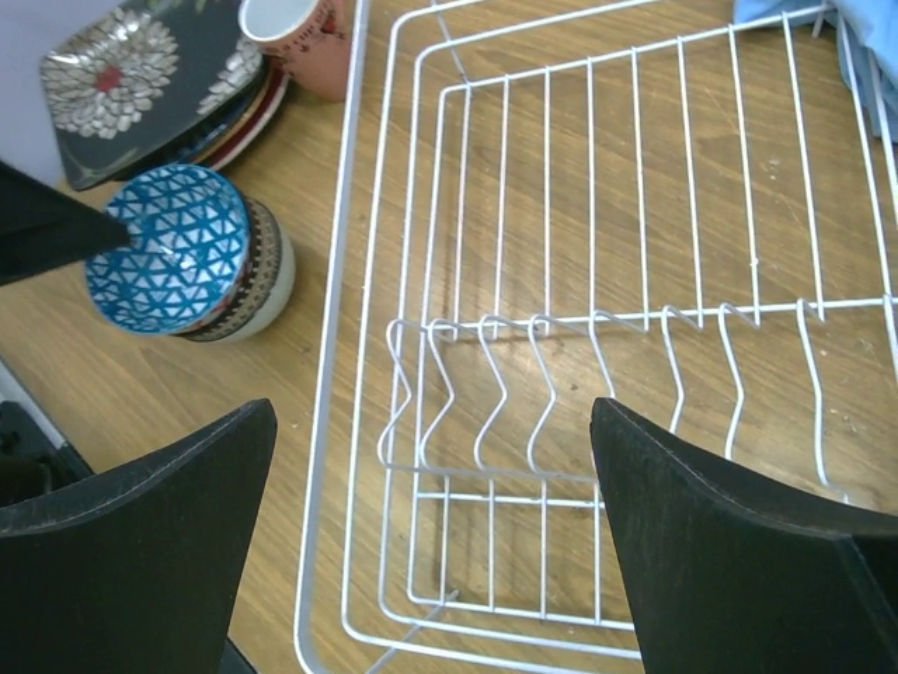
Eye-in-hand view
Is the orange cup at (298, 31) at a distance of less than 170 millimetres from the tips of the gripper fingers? no
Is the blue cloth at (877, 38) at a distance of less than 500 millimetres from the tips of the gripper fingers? yes
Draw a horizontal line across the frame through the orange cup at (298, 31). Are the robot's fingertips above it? no
